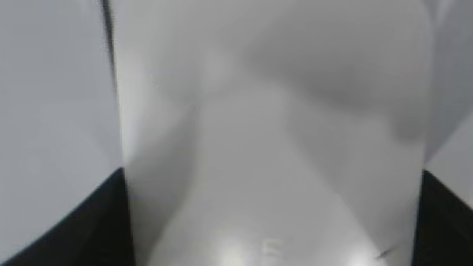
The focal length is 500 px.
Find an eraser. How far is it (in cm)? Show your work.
Location: (273, 122)
Opposite edges: (124, 160), (423, 160)
Apparent size = 423 - 124 = 299 px
Actual size ~ 5.8 cm
Distance from the camera = focal length * actual size / apparent size = 500 * 5.8 / 299 = 9.7 cm
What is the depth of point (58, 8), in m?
0.112
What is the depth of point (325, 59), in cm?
9.0
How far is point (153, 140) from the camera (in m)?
0.097
